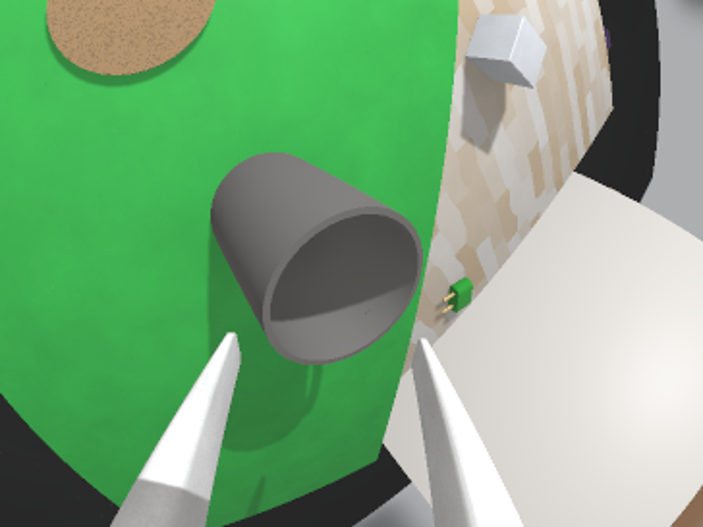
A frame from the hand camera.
When the surface at 22,321 and the charger at 458,296 are compared by distance to the camera, the closer is the surface at 22,321.
The camera is separated from the mug at 329,273 by 212 millimeters.
Of the two, the surface at 219,477 and the cube at 506,49, the one nearest the camera is the cube at 506,49.
When the surface at 678,381 and the surface at 294,280 are compared by camera distance, the farther is the surface at 678,381.
The camera depth at the surface at 615,209 is 575 millimeters.
